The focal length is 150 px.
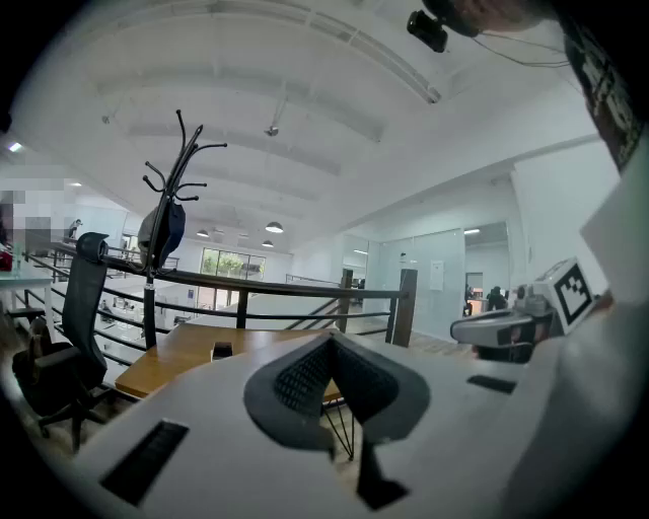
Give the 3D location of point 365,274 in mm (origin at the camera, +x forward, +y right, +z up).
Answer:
(4618, 1184, -511)

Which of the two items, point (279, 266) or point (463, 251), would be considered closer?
point (463, 251)

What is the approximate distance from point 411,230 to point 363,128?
8.778 feet

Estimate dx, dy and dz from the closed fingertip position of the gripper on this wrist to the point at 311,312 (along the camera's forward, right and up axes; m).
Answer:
(2.483, -0.274, -0.915)

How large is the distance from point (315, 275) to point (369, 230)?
6.881 feet

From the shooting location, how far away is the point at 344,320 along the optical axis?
2842 mm

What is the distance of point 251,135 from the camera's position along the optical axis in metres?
2.550

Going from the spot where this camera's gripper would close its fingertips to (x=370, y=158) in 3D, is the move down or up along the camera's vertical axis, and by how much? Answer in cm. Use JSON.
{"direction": "up", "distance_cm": 193.9}

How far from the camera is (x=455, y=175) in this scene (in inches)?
44.41

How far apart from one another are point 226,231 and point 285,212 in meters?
2.481

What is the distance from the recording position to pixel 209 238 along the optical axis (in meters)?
5.206

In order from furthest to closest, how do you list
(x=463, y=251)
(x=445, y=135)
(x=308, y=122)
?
(x=463, y=251) > (x=308, y=122) > (x=445, y=135)

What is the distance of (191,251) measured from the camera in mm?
5017

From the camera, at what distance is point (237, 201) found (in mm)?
4796

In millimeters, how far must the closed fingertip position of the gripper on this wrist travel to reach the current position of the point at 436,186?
1897

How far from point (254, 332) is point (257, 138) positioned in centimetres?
369.6

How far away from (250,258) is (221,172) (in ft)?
10.079

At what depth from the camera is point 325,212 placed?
4.240 meters

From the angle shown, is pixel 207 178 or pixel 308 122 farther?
pixel 207 178

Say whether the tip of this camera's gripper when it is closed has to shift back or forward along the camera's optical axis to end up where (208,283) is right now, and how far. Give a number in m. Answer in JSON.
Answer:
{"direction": "forward", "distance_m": 0.715}

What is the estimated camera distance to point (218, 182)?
395.6 cm

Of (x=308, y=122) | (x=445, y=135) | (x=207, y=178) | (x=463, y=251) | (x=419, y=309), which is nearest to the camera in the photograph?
(x=445, y=135)

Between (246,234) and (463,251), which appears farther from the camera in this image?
(246,234)

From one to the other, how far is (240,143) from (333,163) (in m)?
2.213

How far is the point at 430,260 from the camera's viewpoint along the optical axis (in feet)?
10.655

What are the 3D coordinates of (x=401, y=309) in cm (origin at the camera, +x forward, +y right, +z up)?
(161.4, 84.9, -59.9)

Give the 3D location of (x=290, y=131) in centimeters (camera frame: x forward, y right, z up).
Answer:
(248.9, -72.1, 250.4)
